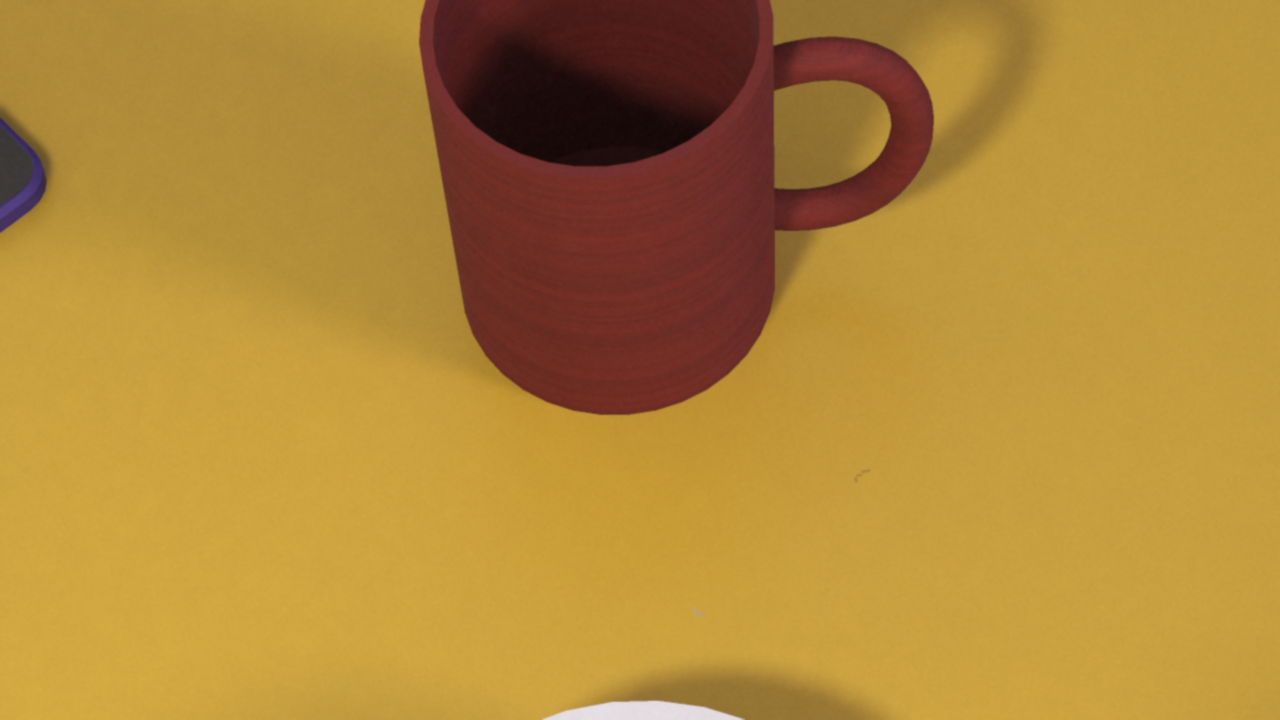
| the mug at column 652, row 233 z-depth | 0.71 metres |
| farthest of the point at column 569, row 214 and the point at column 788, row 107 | The point at column 788, row 107 |
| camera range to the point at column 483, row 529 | 0.76 metres |
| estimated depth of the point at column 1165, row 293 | 0.79 metres |
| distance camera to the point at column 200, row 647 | 0.75 metres |
